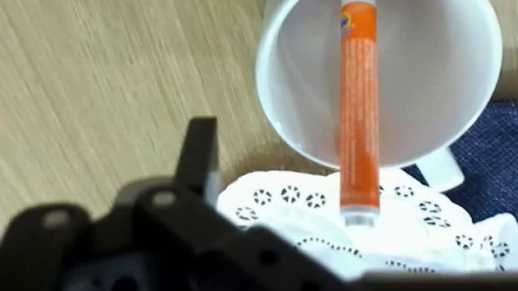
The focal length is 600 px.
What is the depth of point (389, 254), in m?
0.36
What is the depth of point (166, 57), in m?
0.32
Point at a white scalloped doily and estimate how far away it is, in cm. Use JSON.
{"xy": [426, 238], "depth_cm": 35.5}
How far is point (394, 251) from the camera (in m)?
0.36
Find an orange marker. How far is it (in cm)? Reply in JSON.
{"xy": [356, 145], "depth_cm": 23.6}
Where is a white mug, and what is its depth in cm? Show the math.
Pixel: (437, 18)
Edge pixels: (264, 17), (490, 96)
Size in the image = sqrt((490 - 264)^2 + (96 - 17)^2) = 239 px
Actual size: about 9.7 cm
Distance = focal length * actual size / size in the image = 600 * 9.7 / 239 = 24.4 cm
